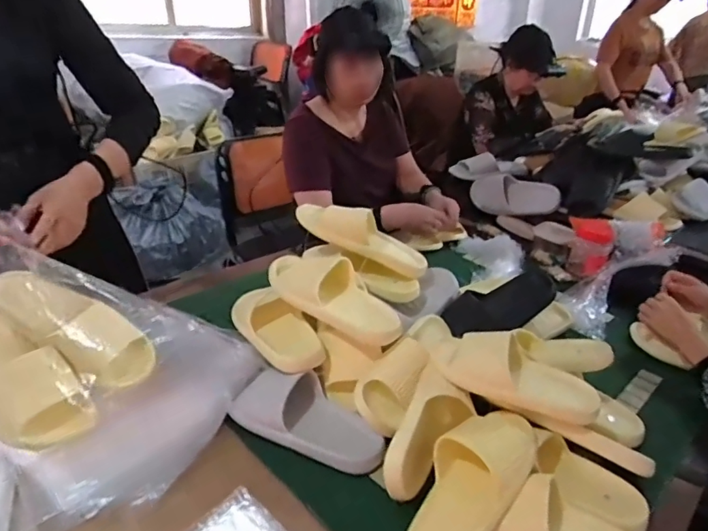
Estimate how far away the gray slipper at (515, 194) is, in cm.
161.5
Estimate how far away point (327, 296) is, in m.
0.78
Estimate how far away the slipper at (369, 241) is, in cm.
94.0
